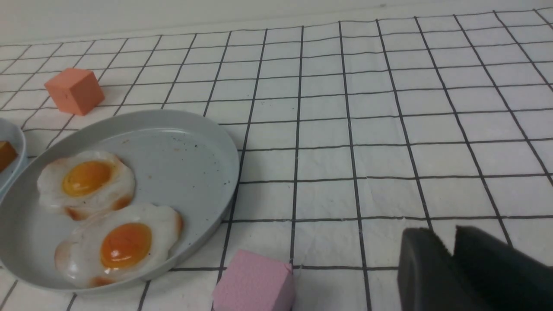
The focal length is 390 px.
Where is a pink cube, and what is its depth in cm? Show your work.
Position in the image: (255, 285)
Endpoints: (219, 280), (294, 280)
Apparent size = 294 - 219 = 75 px
Real size ≈ 4.3 cm
Depth = focal length × real size / apparent size = 390 × 4.3 / 75 = 22.4 cm
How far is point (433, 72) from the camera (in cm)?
40.9
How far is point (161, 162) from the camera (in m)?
0.345
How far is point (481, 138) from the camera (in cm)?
33.0
